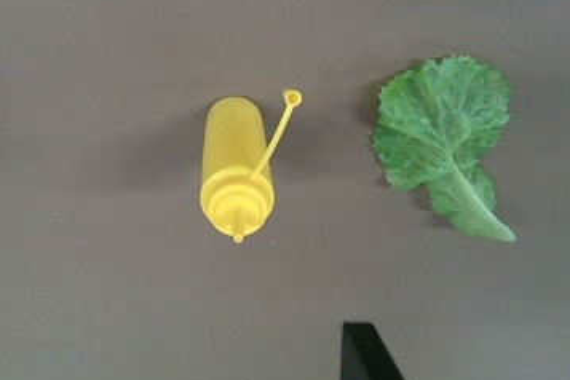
(1) Compute the distance along the gripper's forward axis from the finger tips to the leaf. In m, please. Digits only.
Solution: 0.338
(2) Relative to the hand, does the leaf fall on the left or right?
Solution: right
